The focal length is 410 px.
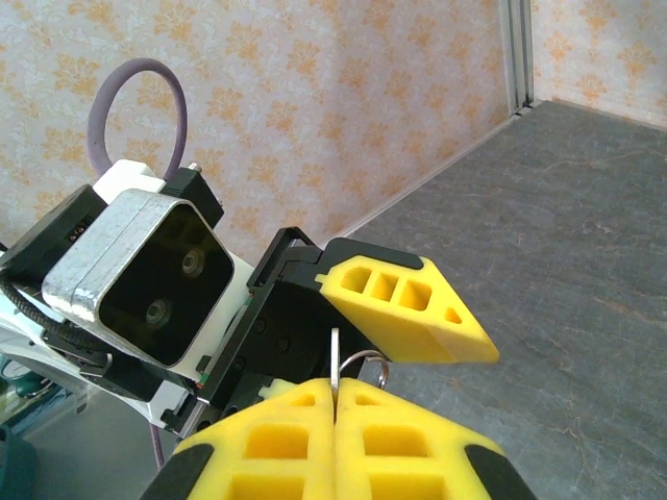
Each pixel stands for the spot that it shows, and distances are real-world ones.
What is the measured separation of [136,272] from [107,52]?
1.738 ft

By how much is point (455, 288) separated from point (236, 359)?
18.69 inches

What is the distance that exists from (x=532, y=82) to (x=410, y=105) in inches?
10.89

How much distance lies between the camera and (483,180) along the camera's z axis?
70.7cm

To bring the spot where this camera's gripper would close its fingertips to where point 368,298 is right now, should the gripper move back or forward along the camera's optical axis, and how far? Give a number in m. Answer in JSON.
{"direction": "forward", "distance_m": 0.054}

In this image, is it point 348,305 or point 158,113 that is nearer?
point 348,305

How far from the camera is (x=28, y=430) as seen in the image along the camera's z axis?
69.3cm

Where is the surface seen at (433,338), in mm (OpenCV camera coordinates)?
(33, 32, 142)

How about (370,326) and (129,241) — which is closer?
(129,241)

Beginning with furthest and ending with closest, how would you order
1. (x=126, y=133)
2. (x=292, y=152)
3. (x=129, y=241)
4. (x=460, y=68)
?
(x=460, y=68) → (x=292, y=152) → (x=126, y=133) → (x=129, y=241)

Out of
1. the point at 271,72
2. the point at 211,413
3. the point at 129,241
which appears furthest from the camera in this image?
the point at 271,72

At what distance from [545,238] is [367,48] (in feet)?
1.345

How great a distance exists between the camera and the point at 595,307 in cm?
48.4

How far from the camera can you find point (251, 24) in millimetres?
572

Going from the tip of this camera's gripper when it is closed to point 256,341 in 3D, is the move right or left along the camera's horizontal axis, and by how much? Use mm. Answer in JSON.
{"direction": "left", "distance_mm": 31}

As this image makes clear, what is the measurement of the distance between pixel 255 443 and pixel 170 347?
0.077 meters

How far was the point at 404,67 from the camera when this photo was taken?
71.5 cm

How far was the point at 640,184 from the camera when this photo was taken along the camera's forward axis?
58.0 cm

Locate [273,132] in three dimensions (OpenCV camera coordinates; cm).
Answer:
(-10.5, -18.7, 66.9)

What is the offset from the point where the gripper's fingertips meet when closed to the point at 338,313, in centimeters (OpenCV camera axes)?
(0.0, -0.9, 7.0)

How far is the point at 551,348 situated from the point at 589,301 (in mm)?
80

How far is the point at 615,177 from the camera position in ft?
1.985

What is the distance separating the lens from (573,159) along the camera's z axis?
0.660 meters

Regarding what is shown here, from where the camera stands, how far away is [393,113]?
2.464 feet

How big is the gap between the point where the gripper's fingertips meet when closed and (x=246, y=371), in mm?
68

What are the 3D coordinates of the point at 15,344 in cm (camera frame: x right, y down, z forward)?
(-31.4, 9.5, 39.2)

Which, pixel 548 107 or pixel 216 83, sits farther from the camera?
pixel 548 107
